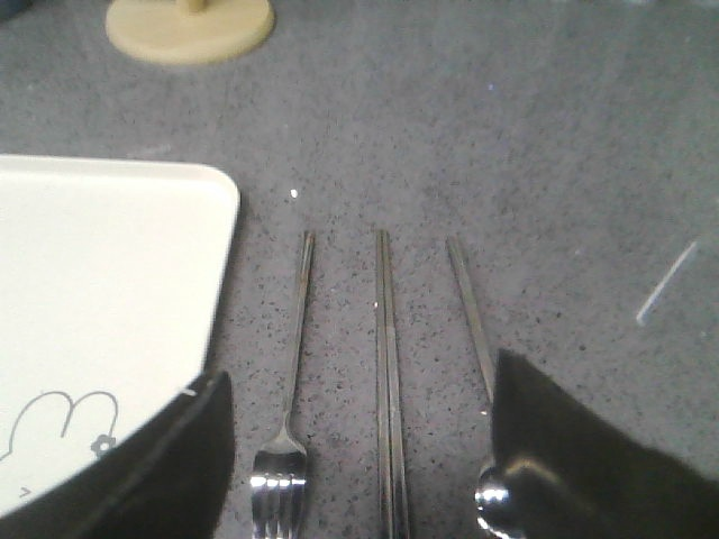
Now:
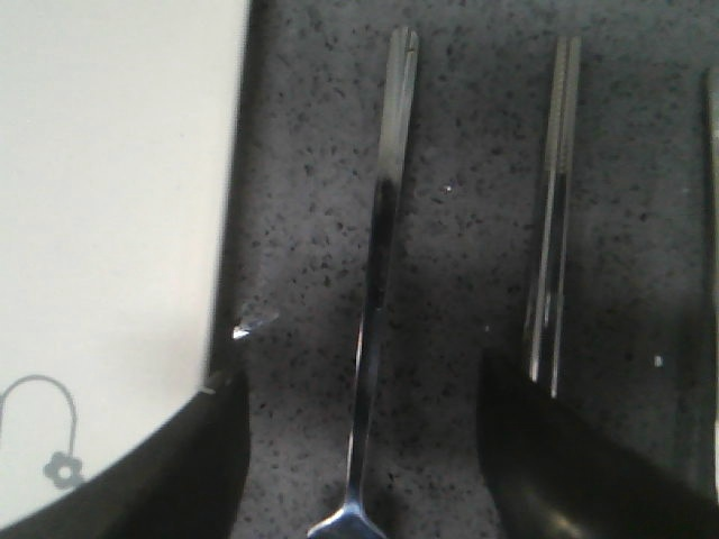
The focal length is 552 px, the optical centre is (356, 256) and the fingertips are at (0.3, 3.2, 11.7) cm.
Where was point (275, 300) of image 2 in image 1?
[241, 346]
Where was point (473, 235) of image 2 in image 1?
[347, 309]
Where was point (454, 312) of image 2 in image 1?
[340, 345]
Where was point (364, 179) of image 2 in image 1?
[289, 288]
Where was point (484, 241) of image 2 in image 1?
[352, 312]
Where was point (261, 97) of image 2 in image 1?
[238, 259]
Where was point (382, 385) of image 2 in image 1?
[302, 385]
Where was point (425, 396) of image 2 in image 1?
[327, 389]
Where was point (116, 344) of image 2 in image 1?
[148, 372]
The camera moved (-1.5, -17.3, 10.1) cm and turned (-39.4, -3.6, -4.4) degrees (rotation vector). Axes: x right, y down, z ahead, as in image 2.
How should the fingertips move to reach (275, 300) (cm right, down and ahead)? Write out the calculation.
Match in image 1: (241, 346)
Lens distortion: small
Without the rotation = (241, 346) rotated by (39.4, 3.6, 4.4) degrees = (273, -73)
Parallax in y = -73 - 300 = -373 px
Pixels from centre = -73 - 256 = -329 px
Depth = (focal length * move down - pixels from centre * move ahead) / parallax = (552 * (-17.3) - (-329) * 10.1) / (-373) = (-9549.6 - (-3322.9)) / (-373) = -6226.7 / (-373) = 16.7 cm
Right of the camera = (x - centre x) * depth / focal length = (275 - 356) * 16.7 / 552 = -2.5 cm
Down from the camera = (y - centre y) * depth / focal length = (300 - 256) * 16.7 / 552 = 1.3 cm
Offset = (right, down, depth) - fingertips = (-2.5, 1.3, 16.7) - (0.3, 3.2, 11.7) = (-2.8, -1.9, 5.0) cm
Is that point where the fingertips would close? no
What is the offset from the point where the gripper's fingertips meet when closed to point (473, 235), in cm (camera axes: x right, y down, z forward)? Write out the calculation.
Match in image 1: (347, 309)
Lens distortion: small
Without the rotation = (347, 309) rotated by (39.4, 3.6, 4.4) degrees = (397, -115)
Parallax in y = -115 - 235 = -350 px
Pixels from centre = -115 - 256 = -371 px
Depth = (focal length * move down - pixels from centre * move ahead) / parallax = (552 * (-17.3) - (-371) * 10.1) / (-350) = (-9549.6 - (-3747.1)) / (-350) = -5802.5 / (-350) = 16.6 cm
Right of the camera = (x - centre x) * depth / focal length = (473 - 356) * 16.6 / 552 = 3.5 cm
Down from the camera = (y - centre y) * depth / focal length = (235 - 256) * 16.6 / 552 = -0.6 cm
Offset = (right, down, depth) - fingertips = (3.5, -0.6, 16.6) - (0.3, 3.2, 11.7) = (3.2, -3.8, 4.9) cm
Is that point where the fingertips would close? no
